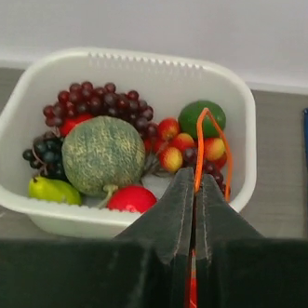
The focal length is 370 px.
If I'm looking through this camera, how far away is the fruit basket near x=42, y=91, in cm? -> 58.3 centimeters.
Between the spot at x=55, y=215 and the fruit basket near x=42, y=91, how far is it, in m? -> 0.239 meters.
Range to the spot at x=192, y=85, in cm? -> 58.9 centimeters.
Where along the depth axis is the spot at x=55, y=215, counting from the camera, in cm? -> 42.1 centimeters.
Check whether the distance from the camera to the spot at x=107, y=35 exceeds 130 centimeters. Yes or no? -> No.
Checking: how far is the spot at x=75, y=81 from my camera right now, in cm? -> 60.8 centimeters.
